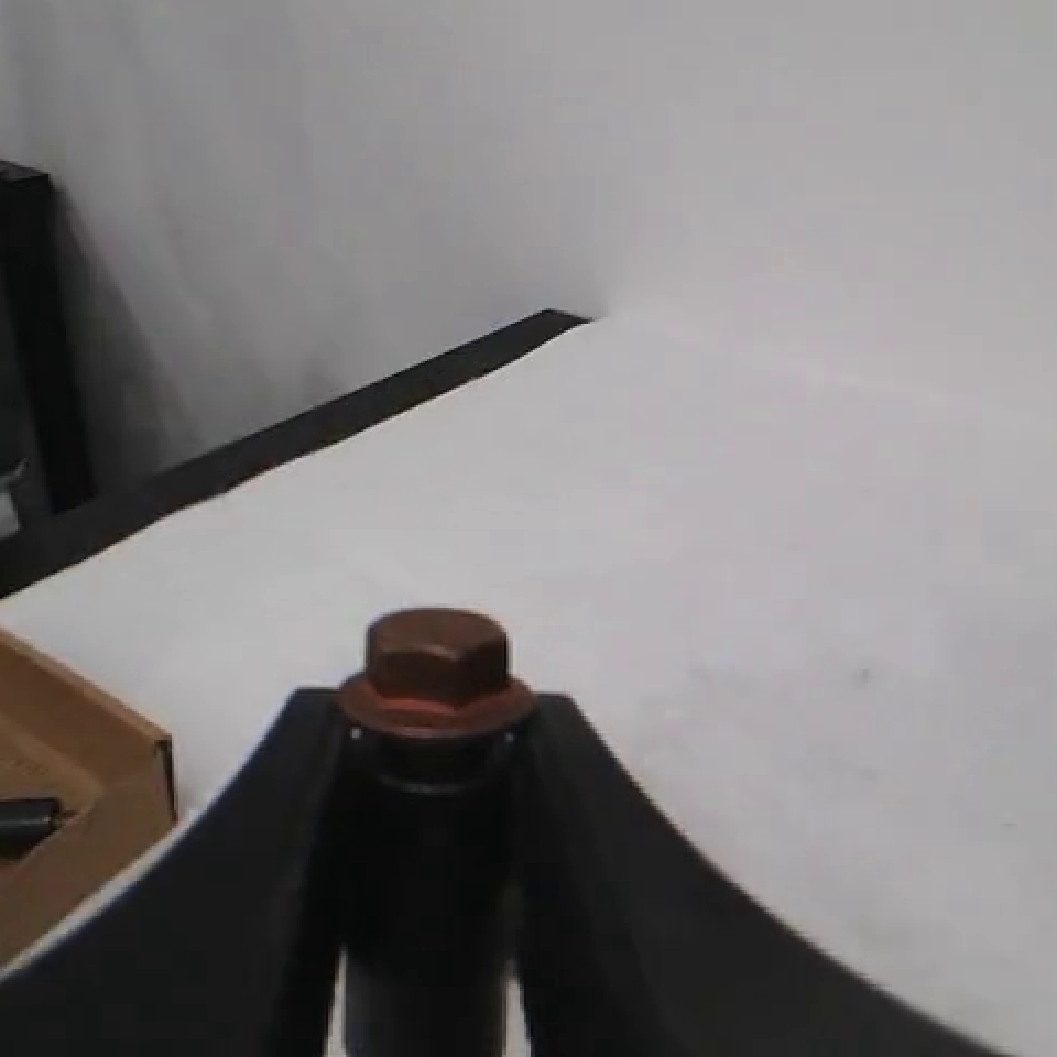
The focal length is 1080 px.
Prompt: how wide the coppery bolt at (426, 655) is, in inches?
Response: 0.6

